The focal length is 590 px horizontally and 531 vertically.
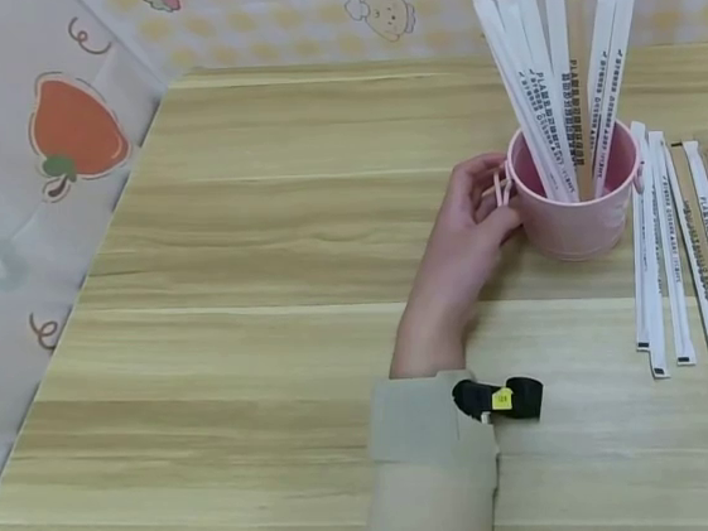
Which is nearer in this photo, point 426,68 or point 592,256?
point 592,256

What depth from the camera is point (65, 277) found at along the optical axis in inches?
23.30

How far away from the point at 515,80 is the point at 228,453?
1.204ft

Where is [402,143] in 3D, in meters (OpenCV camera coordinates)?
(0.044, -0.131, 0.571)

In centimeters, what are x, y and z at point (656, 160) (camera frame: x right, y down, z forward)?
(26.4, -10.1, 47.4)

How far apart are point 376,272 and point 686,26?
0.406 m

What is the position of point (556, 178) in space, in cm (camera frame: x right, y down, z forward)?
(14.8, -7.0, 42.0)

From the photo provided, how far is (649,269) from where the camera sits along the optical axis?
1.439 feet

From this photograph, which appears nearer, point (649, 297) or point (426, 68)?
point (649, 297)

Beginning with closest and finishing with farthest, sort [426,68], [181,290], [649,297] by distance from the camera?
1. [649,297]
2. [181,290]
3. [426,68]

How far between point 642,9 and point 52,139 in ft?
1.789

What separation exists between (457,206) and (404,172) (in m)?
0.146

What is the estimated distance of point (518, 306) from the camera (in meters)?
0.467

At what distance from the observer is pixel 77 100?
59.5 cm

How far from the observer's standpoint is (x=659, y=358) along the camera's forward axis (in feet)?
1.342

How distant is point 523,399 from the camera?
42.9 cm

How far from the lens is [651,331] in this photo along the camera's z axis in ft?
1.371

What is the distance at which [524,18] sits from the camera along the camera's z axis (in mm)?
362

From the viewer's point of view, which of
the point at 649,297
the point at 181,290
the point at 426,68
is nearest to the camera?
the point at 649,297

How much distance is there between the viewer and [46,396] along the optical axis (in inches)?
22.23

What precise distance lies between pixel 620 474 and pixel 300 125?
0.446 meters

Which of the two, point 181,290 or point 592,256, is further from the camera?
point 181,290

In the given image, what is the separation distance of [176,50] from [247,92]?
0.290 feet
